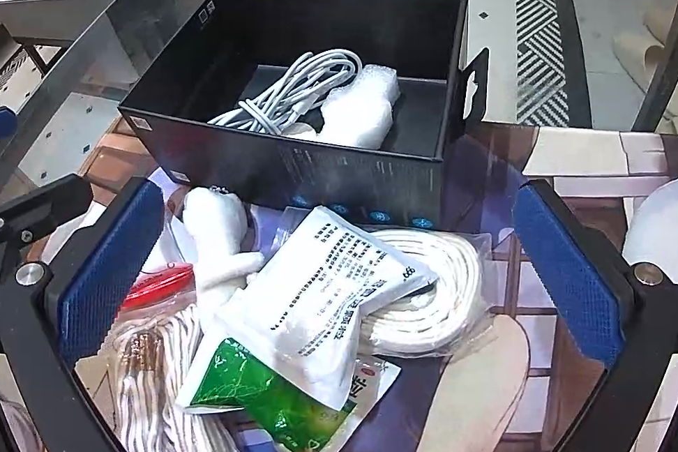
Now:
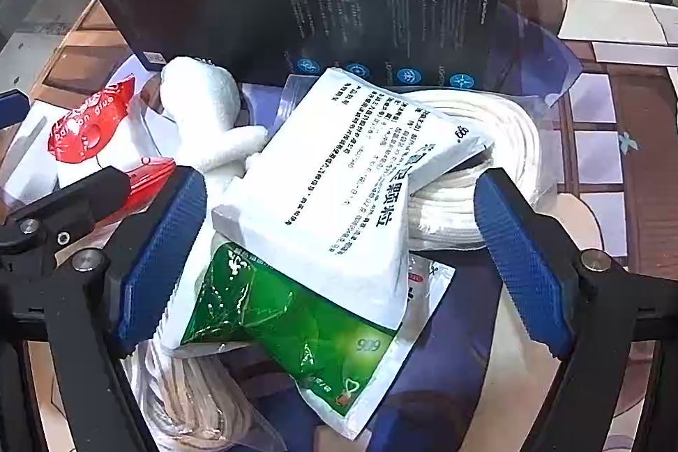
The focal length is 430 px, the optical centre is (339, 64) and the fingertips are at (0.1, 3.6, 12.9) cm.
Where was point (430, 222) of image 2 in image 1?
[378, 336]
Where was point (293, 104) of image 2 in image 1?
[286, 234]
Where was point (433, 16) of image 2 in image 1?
[392, 183]
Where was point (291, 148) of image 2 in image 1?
[280, 273]
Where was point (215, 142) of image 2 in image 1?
[224, 262]
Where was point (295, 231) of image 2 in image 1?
[276, 335]
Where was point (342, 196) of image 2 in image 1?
[313, 313]
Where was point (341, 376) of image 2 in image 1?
[306, 437]
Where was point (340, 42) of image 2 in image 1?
[326, 187]
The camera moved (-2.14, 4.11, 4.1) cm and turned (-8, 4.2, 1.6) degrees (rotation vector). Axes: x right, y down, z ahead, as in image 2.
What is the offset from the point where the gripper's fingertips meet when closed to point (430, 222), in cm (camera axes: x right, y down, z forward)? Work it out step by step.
Match in image 1: (378, 336)
Lens distortion: large, but it has little effect on this depth
Corrected for the turn = (378, 336) rotated by (8, -4.2, -1.6) degrees = (351, 257)
Disparity in x = 351 - 430 = -79 px
Pixels from centre = 351 - 339 = 12 px
Depth = (focal length · move right - pixels from centre · move ahead) / disparity = (430 · (-2.14) - 12 · 4.1) / (-79) = (-920.2 - 49.2) / (-79) = -969.4 / (-79) = 12.3 cm
Right of the camera ≈ 2.8 cm
Down from the camera ≈ 4.8 cm
From the fingertips = (right, down, depth) - fingertips = (2.8, 4.8, 12.3) - (0.1, 3.6, 12.9) = (2.7, 1.2, -0.6) cm
Between the fingers? maybe
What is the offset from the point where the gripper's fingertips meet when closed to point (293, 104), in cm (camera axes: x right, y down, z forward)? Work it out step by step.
Match in image 1: (286, 234)
Lens distortion: too large to triangulate
Depth ≈ 17.0 cm
Right of the camera = (x - centre x) · depth / focal length = (293 - 339) · 17.0 / 430 = -1.8 cm
Down from the camera = (y - centre y) · depth / focal length = (104 - 64) · 17.0 / 430 = 1.6 cm
From the fingertips = (right, down, depth) - fingertips = (-1.8, 1.6, 17.0) - (0.1, 3.6, 12.9) = (-1.9, -2.0, 4.1) cm
Between the fingers? no
